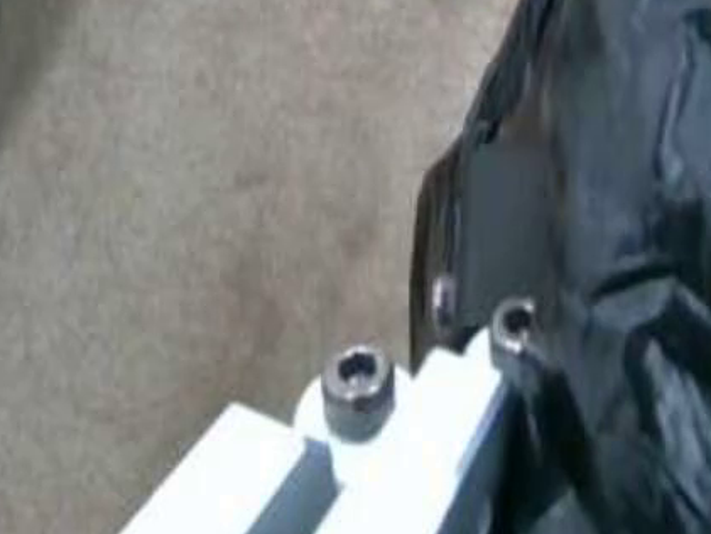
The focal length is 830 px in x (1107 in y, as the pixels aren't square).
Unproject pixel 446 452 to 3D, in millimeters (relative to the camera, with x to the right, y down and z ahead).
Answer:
(9, 13, 82)

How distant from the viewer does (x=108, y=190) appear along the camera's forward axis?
0.65 meters

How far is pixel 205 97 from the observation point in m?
0.70

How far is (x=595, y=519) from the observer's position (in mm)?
73

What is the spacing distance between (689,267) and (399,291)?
2.000 ft

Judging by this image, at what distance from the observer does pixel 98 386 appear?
1.989ft

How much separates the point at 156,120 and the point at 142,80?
30 mm

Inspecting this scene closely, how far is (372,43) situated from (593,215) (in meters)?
0.70

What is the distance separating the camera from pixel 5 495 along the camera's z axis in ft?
1.88

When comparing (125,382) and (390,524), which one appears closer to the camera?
(390,524)

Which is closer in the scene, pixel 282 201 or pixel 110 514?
pixel 110 514

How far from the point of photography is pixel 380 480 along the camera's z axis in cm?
8.0

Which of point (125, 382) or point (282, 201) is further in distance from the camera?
point (282, 201)

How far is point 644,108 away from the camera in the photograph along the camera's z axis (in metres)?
0.07

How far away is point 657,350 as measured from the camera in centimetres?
6.8

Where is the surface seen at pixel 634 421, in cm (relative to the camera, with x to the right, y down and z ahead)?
(2.3, 1.0, 6.8)
